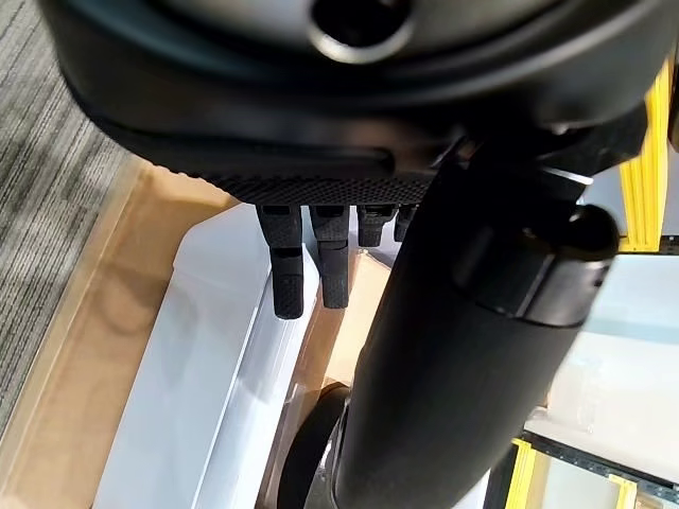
- Estimate the real-world distance between the point at (568, 116) and the point at (65, 280). Answer in m. Return JSON.
- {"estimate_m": 0.594}
- How far away does the point at (36, 157) sit from the point where this was shot (m)? Return JSON.
- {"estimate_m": 0.412}
- What distance is the point at (469, 391) from the camera at (m)? Return JSON.
- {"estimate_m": 0.065}
- What distance is there between the point at (36, 157) and the point at (503, 88) (m)? Return JSON.
- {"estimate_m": 0.585}
- Between the point at (272, 162) and the point at (238, 450), which is further from where the shot was taken? Return JSON.
- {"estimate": "point at (238, 450)"}
- how about the point at (568, 116), is it farther than 0.1 m from the camera
Return JSON.
- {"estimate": false}
- distance camera the point at (65, 280)
Answer in m. Return JSON.
- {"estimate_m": 0.445}
